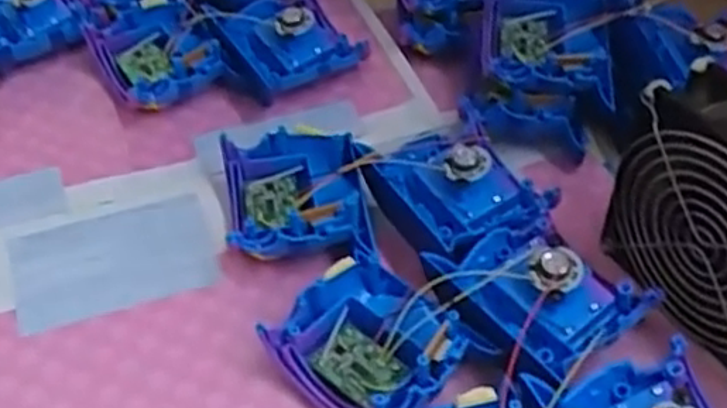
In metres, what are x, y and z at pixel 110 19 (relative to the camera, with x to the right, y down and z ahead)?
(-0.174, -0.127, 0.593)

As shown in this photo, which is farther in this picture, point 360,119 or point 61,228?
point 360,119

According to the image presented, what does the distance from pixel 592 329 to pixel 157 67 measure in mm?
318

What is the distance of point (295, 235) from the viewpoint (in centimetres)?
45.9

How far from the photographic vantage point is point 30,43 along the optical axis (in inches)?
22.43

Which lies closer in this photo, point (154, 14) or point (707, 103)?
point (707, 103)

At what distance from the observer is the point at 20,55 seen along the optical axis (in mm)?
570

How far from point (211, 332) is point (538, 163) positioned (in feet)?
0.747

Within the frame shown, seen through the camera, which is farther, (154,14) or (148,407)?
(154,14)

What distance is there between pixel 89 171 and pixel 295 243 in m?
0.154

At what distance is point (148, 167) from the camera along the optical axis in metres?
0.538

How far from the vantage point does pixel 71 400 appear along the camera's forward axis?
429 millimetres

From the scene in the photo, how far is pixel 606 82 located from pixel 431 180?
0.123m

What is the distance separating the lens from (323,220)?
46.0cm

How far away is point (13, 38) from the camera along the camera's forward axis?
0.574 meters

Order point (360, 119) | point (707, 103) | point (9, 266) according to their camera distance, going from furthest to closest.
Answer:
point (360, 119) → point (9, 266) → point (707, 103)

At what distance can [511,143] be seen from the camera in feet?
1.787

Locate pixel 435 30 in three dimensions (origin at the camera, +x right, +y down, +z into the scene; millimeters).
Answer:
(49, -117, 588)

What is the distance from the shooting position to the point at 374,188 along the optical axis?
19.56 inches

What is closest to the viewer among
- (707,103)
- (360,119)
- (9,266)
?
(707,103)

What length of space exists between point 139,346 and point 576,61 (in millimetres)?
292

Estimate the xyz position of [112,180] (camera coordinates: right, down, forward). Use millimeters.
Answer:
(-151, -14, 524)

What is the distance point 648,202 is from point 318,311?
0.172 metres
